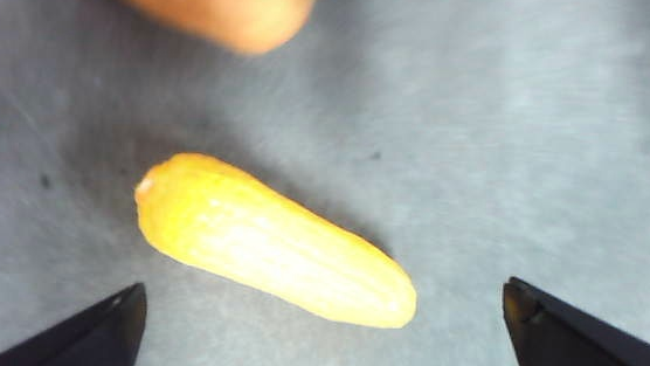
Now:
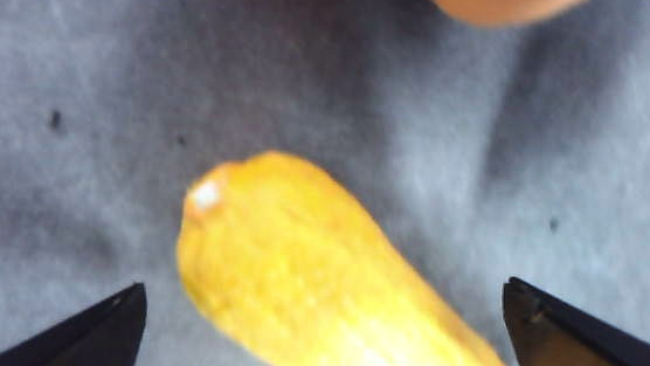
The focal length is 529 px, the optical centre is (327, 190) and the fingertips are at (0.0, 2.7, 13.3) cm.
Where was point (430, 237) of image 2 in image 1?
[301, 186]
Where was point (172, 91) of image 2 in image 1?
[108, 144]
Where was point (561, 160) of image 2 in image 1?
[363, 116]
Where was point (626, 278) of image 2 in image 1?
[440, 176]
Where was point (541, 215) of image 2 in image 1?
[366, 152]
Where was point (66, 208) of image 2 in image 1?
[64, 232]
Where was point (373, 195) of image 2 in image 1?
[254, 169]
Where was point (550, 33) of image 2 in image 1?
[323, 44]
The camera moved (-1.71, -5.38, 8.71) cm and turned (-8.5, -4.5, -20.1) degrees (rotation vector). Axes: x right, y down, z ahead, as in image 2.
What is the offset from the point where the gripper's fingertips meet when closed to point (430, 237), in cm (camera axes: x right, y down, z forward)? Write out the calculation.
In image 1: (301, 186)
Lens distortion: small
Without the rotation = (301, 186) rotated by (8.5, 4.5, 20.1) degrees = (359, 107)
Shift in y = 107 - 237 = -130 px
Pixels from centre = 107 - 190 = -83 px
Depth = (focal length * move down - pixels from centre * move ahead) / shift = (529 * (-5.38) - (-83) * 8.71) / (-130) = (-2846.02 - (-722.93)) / (-130) = -2123.09 / (-130) = 16.3 cm
Right of the camera = (x - centre x) * depth / focal length = (430 - 327) * 16.3 / 529 = 3.2 cm
Down from the camera = (y - centre y) * depth / focal length = (237 - 190) * 16.3 / 529 = 1.4 cm
Offset = (right, down, depth) - fingertips = (3.2, 1.4, 16.3) - (0.0, 2.7, 13.3) = (3.2, -1.3, 3.0) cm
Between the fingers? no
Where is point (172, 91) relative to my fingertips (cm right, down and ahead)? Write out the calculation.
In image 1: (108, 144)
Lens distortion: small
Without the rotation = (108, 144) rotated by (8.5, 4.5, 20.1) degrees = (191, 1)
Shift in y = 1 - 91 = -90 px
Pixels from centre = 1 - 190 = -189 px
Depth = (focal length * move down - pixels from centre * move ahead) / shift = (529 * (-5.38) - (-189) * 8.71) / (-90) = (-2846.02 - (-1646.19)) / (-90) = -1199.83 / (-90) = 13.3 cm
Right of the camera = (x - centre x) * depth / focal length = (172 - 327) * 13.3 / 529 = -3.9 cm
Down from the camera = (y - centre y) * depth / focal length = (91 - 190) * 13.3 / 529 = -2.5 cm
Offset = (right, down, depth) - fingertips = (-3.9, -2.5, 13.3) - (0.0, 2.7, 13.3) = (-3.9, -5.2, 0.0) cm
Between the fingers? no
